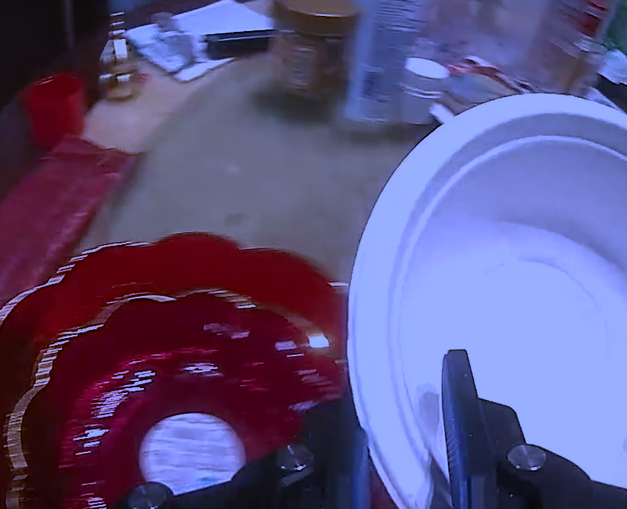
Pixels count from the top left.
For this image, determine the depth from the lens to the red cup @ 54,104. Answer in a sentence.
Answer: The red cup @ 54,104 appears at a camera distance of 35.3 centimetres.
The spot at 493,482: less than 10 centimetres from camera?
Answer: yes
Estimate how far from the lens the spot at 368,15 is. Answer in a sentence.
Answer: The spot at 368,15 lies at roughly 33.3 centimetres from the camera.
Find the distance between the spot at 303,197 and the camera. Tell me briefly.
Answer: The spot at 303,197 sits 36.3 centimetres from the camera.
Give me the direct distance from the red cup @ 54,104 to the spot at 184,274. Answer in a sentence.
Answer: Going straight from the red cup @ 54,104 to the spot at 184,274 covers 24.1 centimetres.
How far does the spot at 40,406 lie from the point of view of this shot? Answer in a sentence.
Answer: The distance from the camera to the spot at 40,406 comes out to 18.2 centimetres.
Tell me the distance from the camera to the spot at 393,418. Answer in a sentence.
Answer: Relative to the camera, the spot at 393,418 sits at a depth of 8.7 centimetres.
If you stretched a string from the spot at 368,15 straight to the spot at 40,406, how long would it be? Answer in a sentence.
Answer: Between the spot at 368,15 and the spot at 40,406, the distance is 32.6 centimetres.
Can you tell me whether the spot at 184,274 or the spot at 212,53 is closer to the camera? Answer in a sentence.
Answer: In this photo, of the spot at 184,274 and the spot at 212,53, the one closer to the camera is the spot at 184,274.
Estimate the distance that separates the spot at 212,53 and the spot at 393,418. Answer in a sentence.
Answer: The segment joining the spot at 212,53 and the spot at 393,418 has a length of 47.8 centimetres.
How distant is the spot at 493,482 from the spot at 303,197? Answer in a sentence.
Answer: Between the spot at 303,197 and the spot at 493,482, the distance is 30.6 centimetres.
